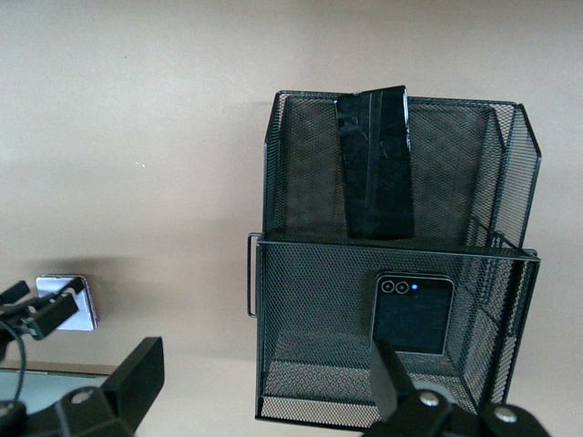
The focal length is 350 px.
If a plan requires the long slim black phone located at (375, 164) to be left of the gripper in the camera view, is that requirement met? no
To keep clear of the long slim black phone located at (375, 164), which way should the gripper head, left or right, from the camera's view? left
